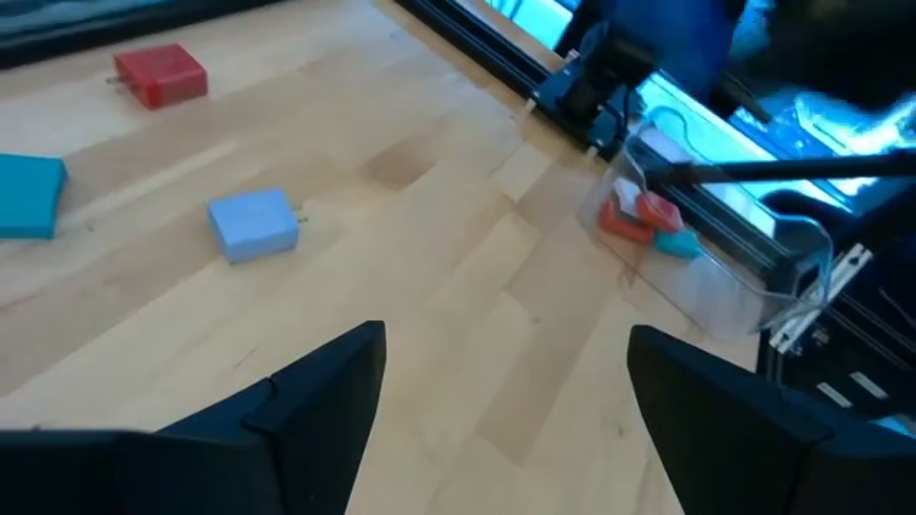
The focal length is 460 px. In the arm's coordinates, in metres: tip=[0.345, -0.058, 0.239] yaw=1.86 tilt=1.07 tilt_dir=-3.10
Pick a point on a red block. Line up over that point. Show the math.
Red block: pixel (163, 76)
Spot straight below the gripper: below the image
Gap right in the image ≈ -0.201 m
Gap up in the image ≈ 0.322 m
Image right, in the arm's axes = (cos(yaw), sin(yaw)) = (cos(1.86), sin(1.86)) = (-0.285, 0.958)
Image up, in the arm's axes = (-sin(yaw), cos(yaw)) = (-0.958, -0.285)
Move = gap right · image right + gap up · image up = -0.201 · (-0.285, 0.958) + 0.322 · (-0.958, -0.285) = (-0.251, -0.284) m
New position = tip + move = (0.345, -0.058) + (-0.251, -0.284) = (0.094, -0.342) m
Distance to move = √((-0.251)² + (-0.284)²) = 0.379 m
Already lined up (within 0.02 m)? 0.379 ≥ 0.02, so no
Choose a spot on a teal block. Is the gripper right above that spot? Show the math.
Teal block: pixel (33, 176)
Spot straight below the gripper: below the image
Gap right in the image ≈ -0.237 m
Gap up in the image ≈ 0.194 m
Image right, in the arm's axes = (cos(yaw), sin(yaw)) = (cos(1.86), sin(1.86)) = (-0.285, 0.958)
Image up, in the arm's axes = (-sin(yaw), cos(yaw)) = (-0.958, -0.285)
Move = gap right · image right + gap up · image up = -0.237 · (-0.285, 0.958) + 0.194 · (-0.958, -0.285) = (-0.118, -0.282) m
New position = tip + move = (0.345, -0.058) + (-0.118, -0.282) = (0.227, -0.340) m
Distance to move = √((-0.118)² + (-0.282)²) = 0.306 m
Lined up (within 0.02 m)? 0.306 ≥ 0.02, so no
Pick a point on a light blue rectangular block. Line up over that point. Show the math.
Light blue rectangular block: pixel (252, 216)
Spot straight below the gripper: below the image
Gap right in the image ≈ -0.092 m
Gap up in the image ≈ 0.195 m
Image right, in the arm's axes = (cos(yaw), sin(yaw)) = (cos(1.86), sin(1.86)) = (-0.285, 0.958)
Image up, in the arm's axes = (-sin(yaw), cos(yaw)) = (-0.958, -0.285)
Move = gap right · image right + gap up · image up = -0.092 · (-0.285, 0.958) + 0.195 · (-0.958, -0.285) = (-0.161, -0.144) m
New position = tip + move = (0.345, -0.058) + (-0.161, -0.144) = (0.184, -0.202) m
Distance to move = √((-0.161)² + (-0.144)²) = 0.216 m
Already lined up (within 0.02 m)? 0.216 ≥ 0.02, so no
